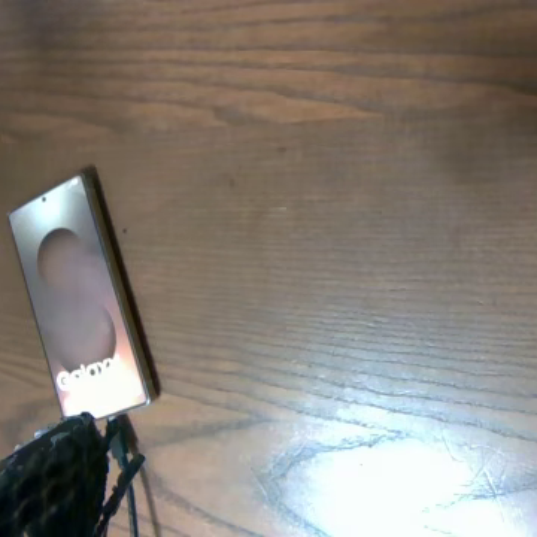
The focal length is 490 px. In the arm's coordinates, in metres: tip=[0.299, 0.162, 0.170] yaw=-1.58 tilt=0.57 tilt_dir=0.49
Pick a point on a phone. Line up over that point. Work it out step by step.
Phone: at (84, 311)
Where the gripper would land: (428, 350)
Gap right in the image ≈ -0.225 m
Gap up in the image ≈ 0.020 m
Image right, in the arm's axes = (cos(yaw), sin(yaw)) = (cos(-1.58), sin(-1.58)) = (-0.009, -1.000)
Image up, in the arm's axes = (-sin(yaw), cos(yaw)) = (1.000, -0.009)
Move = gap right · image right + gap up · image up = -0.225 · (-0.009, -1.000) + 0.020 · (1.000, -0.009) = (0.022, 0.225) m
Goal = tip + move = (0.299, 0.162) + (0.022, 0.225) = (0.321, 0.387) m
Length of the move = √(0.022² + 0.225²) = 0.226 m
Lined up to begin with (within 0.02 m)? 0.226 ≥ 0.02, so no
